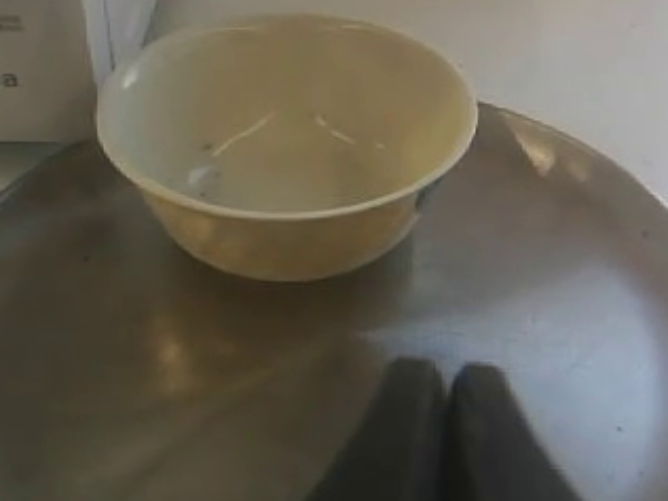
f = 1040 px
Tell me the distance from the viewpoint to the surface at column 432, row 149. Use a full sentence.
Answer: The range from the camera to the surface at column 432, row 149 is 15.1 in.
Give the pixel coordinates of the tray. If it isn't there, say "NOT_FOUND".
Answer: column 91, row 423
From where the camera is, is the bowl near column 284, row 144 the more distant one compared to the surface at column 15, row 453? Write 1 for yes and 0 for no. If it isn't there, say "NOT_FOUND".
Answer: 1
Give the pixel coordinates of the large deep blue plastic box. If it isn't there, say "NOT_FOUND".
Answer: NOT_FOUND
